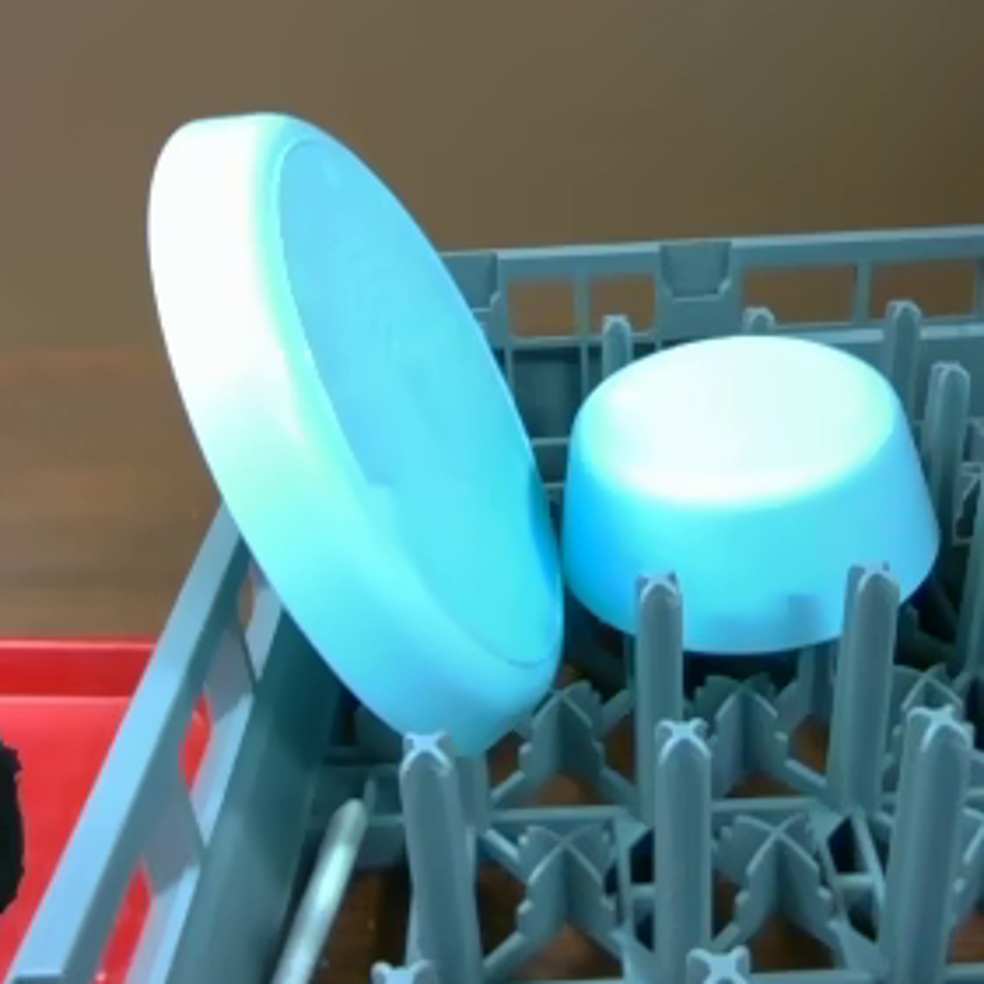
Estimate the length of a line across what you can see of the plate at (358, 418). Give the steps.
True size: about 16.1 cm
Edges: (216, 119), (499, 733)
Size in pixels = sqrt((499 - 216)^2 + (733 - 119)^2) = 676 px
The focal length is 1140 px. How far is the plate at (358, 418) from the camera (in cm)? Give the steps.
Depth = focal length * true size / size in pixels = 1140 * 16.1 / 676 = 27.2 cm
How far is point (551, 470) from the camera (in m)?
0.483
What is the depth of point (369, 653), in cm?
23.9
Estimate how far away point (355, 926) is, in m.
0.301
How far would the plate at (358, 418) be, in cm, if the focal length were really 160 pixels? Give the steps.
Depth = focal length * true size / size in pixels = 160 * 16.1 / 676 = 3.8 cm
